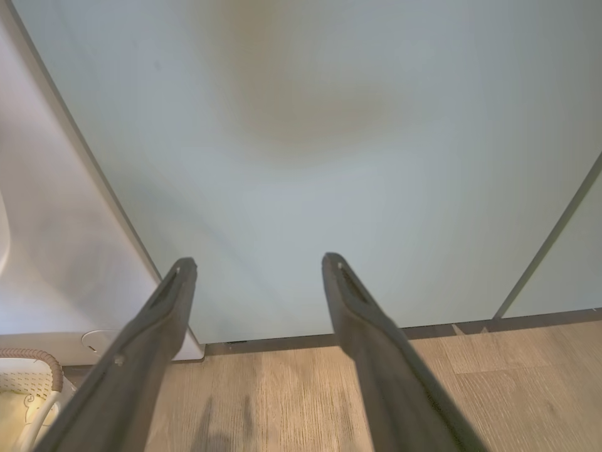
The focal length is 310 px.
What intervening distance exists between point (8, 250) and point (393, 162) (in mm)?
376

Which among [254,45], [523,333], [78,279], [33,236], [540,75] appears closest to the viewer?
[254,45]

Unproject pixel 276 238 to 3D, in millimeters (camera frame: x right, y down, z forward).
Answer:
(-24, 13, 297)

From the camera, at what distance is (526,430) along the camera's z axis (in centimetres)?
42.5

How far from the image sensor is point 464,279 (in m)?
0.381

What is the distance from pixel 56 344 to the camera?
39.7 cm

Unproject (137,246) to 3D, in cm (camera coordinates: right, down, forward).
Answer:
(-16.2, 2.1, 28.8)

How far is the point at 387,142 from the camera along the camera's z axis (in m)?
0.242

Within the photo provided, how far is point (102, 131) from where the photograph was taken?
0.658 feet

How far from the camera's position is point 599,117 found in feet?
0.829

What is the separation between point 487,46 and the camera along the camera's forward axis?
0.205 m

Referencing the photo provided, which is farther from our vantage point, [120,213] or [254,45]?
[120,213]

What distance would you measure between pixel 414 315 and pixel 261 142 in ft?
1.062

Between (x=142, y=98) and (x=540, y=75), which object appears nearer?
(x=142, y=98)

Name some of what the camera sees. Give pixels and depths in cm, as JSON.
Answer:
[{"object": "pale green cabinet", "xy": [331, 125], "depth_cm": 22.6}, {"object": "washing machine", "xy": [16, 189], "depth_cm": 22.1}]

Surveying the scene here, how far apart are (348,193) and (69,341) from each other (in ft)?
1.416

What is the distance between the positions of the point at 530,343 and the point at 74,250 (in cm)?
64.8

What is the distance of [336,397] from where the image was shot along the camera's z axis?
1.510ft
